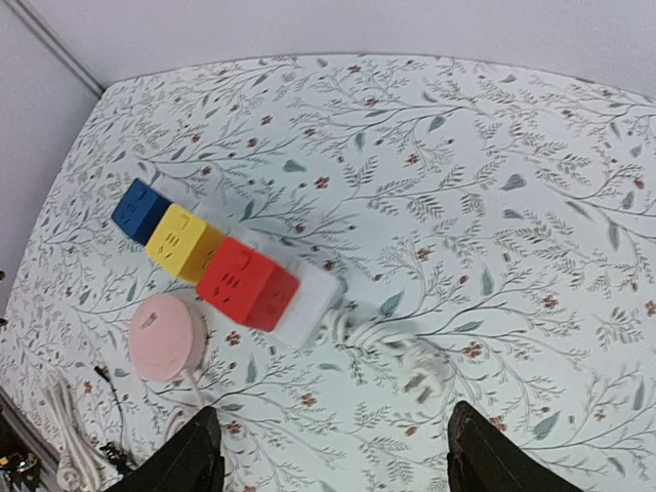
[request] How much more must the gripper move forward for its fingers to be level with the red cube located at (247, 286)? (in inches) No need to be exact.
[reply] 7 inches
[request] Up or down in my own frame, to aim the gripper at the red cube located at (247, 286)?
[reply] down
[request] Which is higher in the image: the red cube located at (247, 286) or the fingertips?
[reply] the red cube located at (247, 286)
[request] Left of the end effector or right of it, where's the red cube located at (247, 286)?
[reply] left
